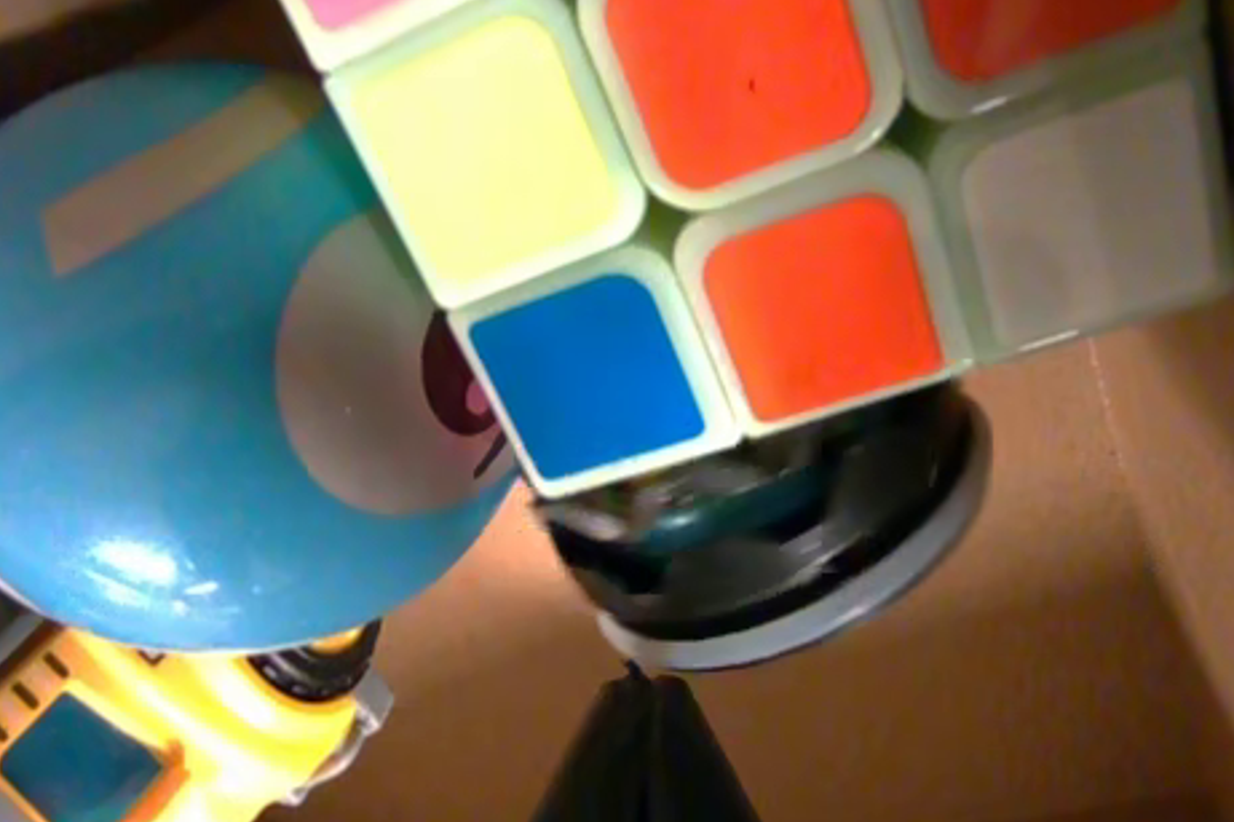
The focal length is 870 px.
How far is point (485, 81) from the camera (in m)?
0.060
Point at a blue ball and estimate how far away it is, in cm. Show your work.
Pixel: (196, 435)
Endpoints: (25, 114), (304, 642)
Span in the image = √((304 - 25)² + (642 - 114)²) = 597 px
Actual span ≈ 5.0 cm
Distance from the camera = focal length · actual span / span in the image = 870 · 5.0 / 597 = 7.3 cm
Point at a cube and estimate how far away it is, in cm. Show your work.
Pixel: (475, 113)
Endpoints: (438, 26), (548, 270)
Span in the image = √((548 - 438)² + (270 - 26)²) = 268 px
Actual span ≈ 1.8 cm
Distance from the camera = focal length · actual span / span in the image = 870 · 1.8 / 268 = 5.8 cm
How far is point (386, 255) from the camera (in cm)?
7.3
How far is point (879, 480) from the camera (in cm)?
7.8
